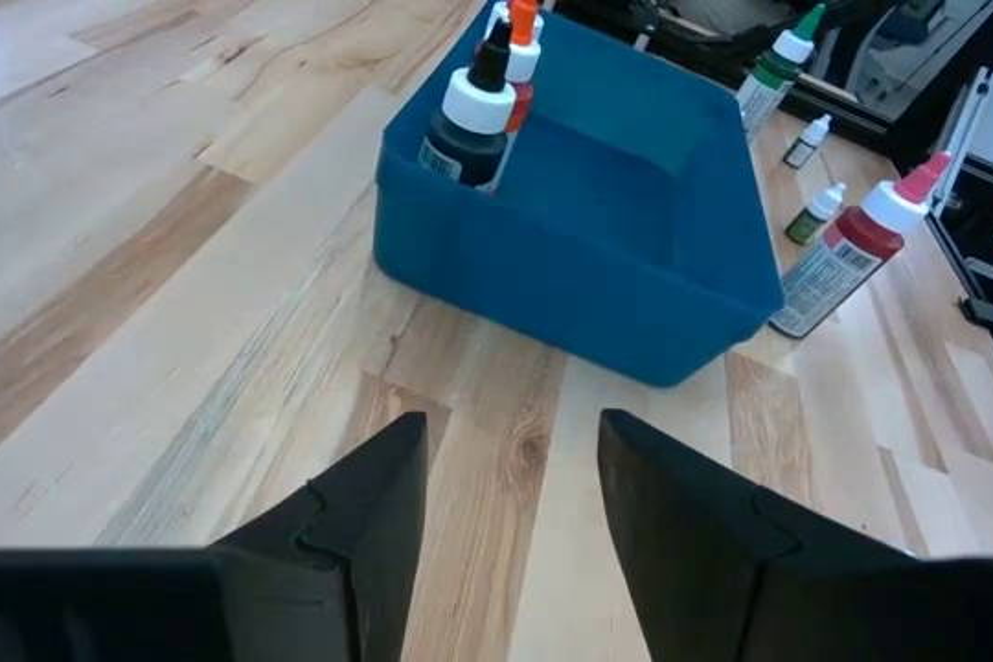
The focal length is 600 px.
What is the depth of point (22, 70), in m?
0.31
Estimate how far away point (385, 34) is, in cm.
47.7
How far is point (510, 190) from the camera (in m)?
0.38
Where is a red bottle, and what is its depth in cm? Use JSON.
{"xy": [861, 239], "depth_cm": 31.4}
